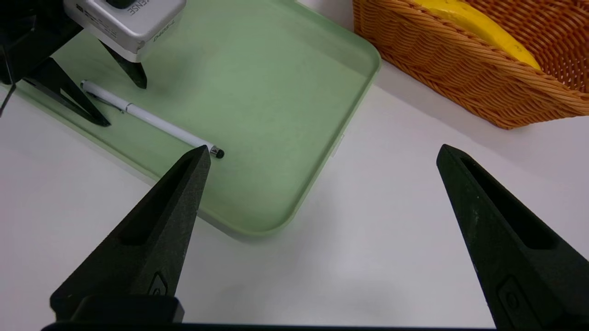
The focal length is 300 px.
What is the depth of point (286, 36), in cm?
34.0
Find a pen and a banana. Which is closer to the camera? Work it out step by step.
Pen: at (151, 122), depth ≈ 25.5 cm
Banana: at (487, 31), depth ≈ 34.2 cm
Compare the depths: 25.5 < 34.2
Closer to the camera: pen
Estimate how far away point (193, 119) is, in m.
0.269
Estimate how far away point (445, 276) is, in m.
0.252
